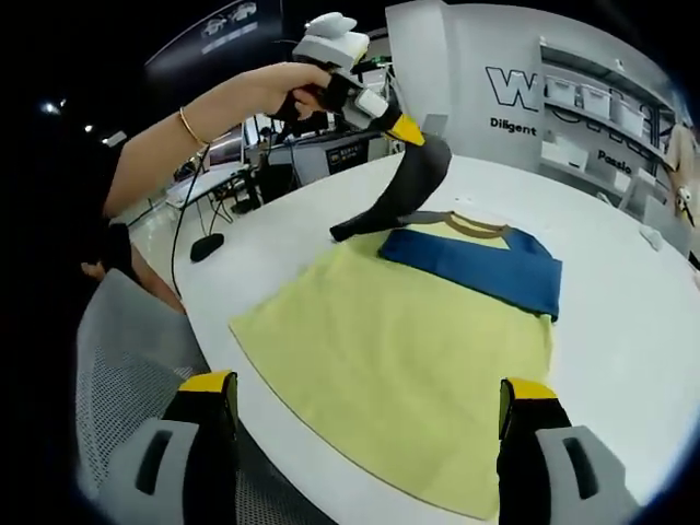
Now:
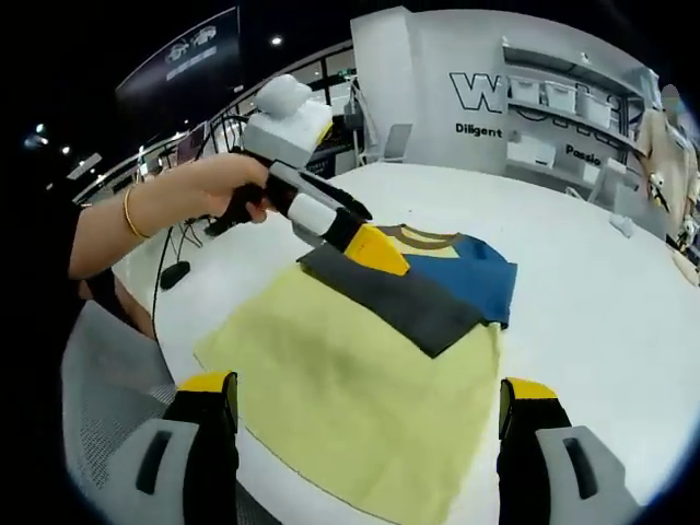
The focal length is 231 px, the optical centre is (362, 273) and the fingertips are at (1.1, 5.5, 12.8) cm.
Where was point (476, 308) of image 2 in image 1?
[527, 299]
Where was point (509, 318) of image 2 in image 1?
[558, 312]
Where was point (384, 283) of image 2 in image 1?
[436, 266]
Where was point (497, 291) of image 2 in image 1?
[545, 285]
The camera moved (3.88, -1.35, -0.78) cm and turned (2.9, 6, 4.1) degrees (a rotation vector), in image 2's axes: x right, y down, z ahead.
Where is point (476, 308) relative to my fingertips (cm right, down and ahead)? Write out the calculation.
Match in image 1: (527, 299)
Lens distortion: too large to triangulate
Depth: about 26.9 cm
Right of the camera: about 14.7 cm
Down from the camera: about 4.5 cm
From the fingertips = (right, down, depth) - fingertips = (14.7, 4.5, 26.9) - (1.1, 5.5, 12.8) = (13.6, -1.0, 14.1) cm
If I closed now, would that point be between the fingertips? no
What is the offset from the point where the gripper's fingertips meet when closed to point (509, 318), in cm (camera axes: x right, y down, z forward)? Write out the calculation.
Match in image 1: (558, 312)
Lens distortion: too large to triangulate
Depth: about 24.0 cm
Right of the camera: about 18.1 cm
Down from the camera: about 5.6 cm
From the fingertips = (right, down, depth) - fingertips = (18.1, 5.6, 24.0) - (1.1, 5.5, 12.8) = (17.0, 0.1, 11.2) cm
If I closed now, would that point be between the fingertips? no
